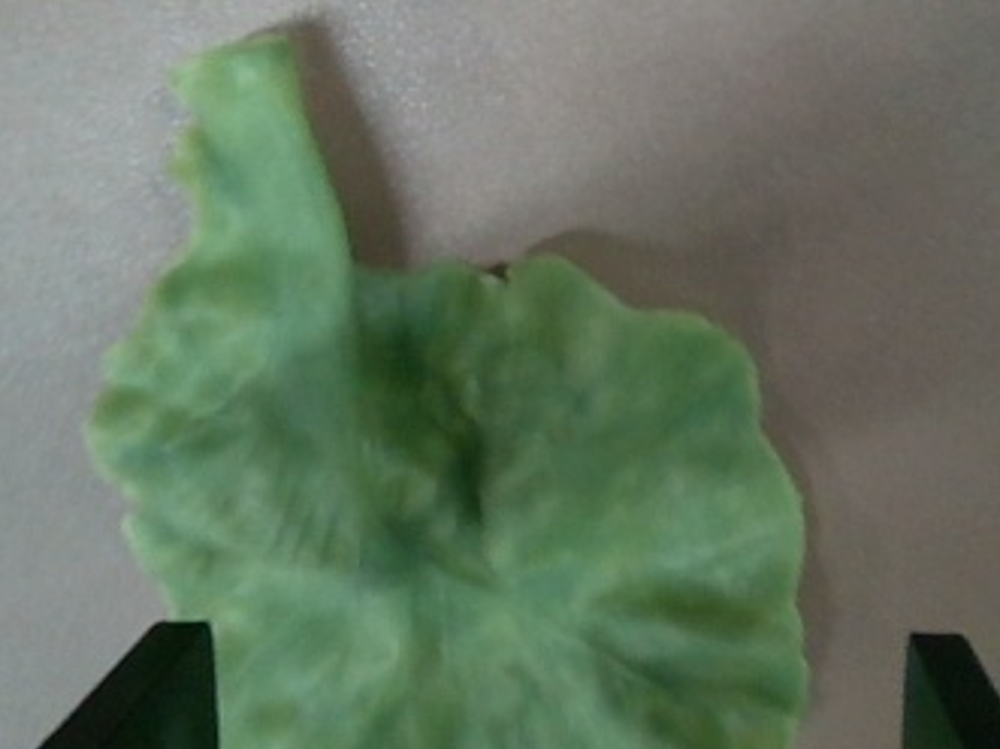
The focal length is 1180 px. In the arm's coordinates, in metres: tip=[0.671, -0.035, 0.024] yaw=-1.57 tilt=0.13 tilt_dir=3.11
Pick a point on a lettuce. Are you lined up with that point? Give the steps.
Lettuce: pixel (460, 584)
Spot straight below the gripper: (570, 606)
Offset right in the picture ≈ -0.017 m
Offset up in the picture ≈ 0.004 m
Picture right, in the arm's axes = (cos(yaw), sin(yaw)) = (cos(-1.57), sin(-1.57)) = (0.001, -1.000)
Picture up, in the arm's axes = (-sin(yaw), cos(yaw)) = (1.000, 0.001)
Move = offset right × picture right + offset up × picture up = -0.017 × (0.001, -1.000) + 0.004 × (1.000, 0.001) = (0.004, 0.017) m
New position = tip + move = (0.671, -0.035) + (0.004, 0.017) = (0.675, -0.018) m
Length of the move = √(0.004² + 0.017²) = 0.017 m
Lined up (within 0.02 m)? 0.017 < 0.02, so yes
